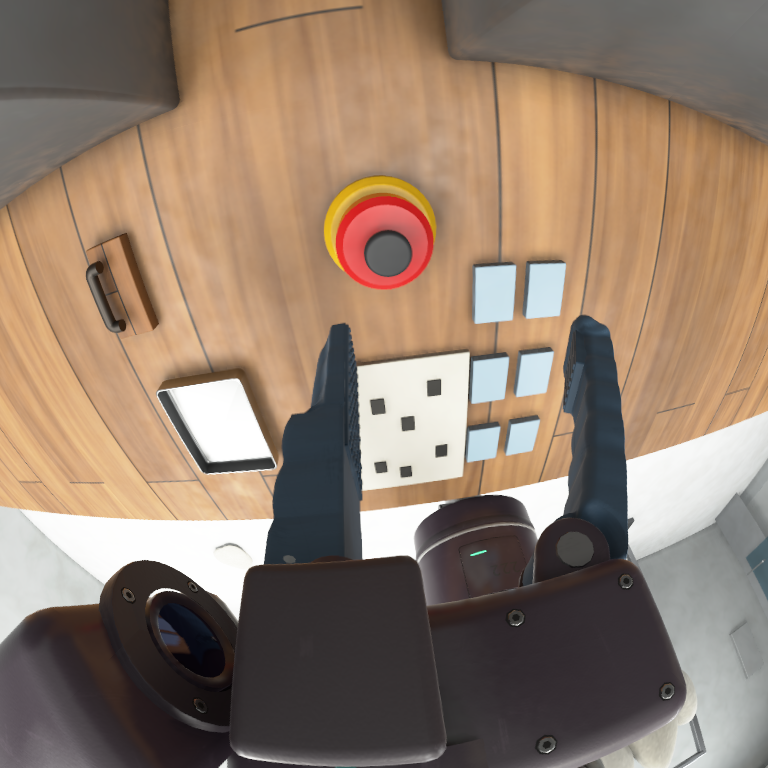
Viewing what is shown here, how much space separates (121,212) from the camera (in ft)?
1.041

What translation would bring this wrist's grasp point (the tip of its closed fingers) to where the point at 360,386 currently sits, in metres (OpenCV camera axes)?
(-0.015, 0.023, 0.282)

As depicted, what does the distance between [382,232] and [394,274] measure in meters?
0.037

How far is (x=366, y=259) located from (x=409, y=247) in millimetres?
36

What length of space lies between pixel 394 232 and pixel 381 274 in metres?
0.037

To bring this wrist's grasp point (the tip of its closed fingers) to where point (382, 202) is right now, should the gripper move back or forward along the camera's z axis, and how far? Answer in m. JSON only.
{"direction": "forward", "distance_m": 0.082}

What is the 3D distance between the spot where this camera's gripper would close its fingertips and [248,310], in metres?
0.269

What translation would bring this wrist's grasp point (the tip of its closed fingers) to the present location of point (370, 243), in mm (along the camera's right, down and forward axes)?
(6, -93, 73)

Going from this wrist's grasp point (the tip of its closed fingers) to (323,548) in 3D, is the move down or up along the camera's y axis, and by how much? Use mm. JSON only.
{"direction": "down", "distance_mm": 62}

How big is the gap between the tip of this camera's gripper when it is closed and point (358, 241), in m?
0.145

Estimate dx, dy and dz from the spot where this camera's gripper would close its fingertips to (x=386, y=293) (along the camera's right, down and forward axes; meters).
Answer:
(0.020, -0.088, 0.217)

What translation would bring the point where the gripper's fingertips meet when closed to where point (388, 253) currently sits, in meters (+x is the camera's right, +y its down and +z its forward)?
(0.020, -0.087, 0.079)

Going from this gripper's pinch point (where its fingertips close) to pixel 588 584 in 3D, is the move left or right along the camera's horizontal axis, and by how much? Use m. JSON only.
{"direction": "right", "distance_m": 0.062}

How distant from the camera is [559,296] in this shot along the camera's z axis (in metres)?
0.419

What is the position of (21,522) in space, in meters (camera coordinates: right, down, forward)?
(-3.873, 1.480, 2.264)

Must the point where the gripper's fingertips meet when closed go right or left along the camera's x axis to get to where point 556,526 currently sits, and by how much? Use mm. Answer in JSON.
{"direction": "right", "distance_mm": 65}

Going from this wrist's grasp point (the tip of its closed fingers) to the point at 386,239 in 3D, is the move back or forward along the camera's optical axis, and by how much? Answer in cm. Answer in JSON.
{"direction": "forward", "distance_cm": 7.1}

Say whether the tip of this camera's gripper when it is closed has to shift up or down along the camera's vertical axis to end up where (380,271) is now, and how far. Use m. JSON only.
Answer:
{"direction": "up", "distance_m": 0.074}

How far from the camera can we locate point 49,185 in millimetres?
270

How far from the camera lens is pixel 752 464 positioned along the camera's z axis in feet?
9.637
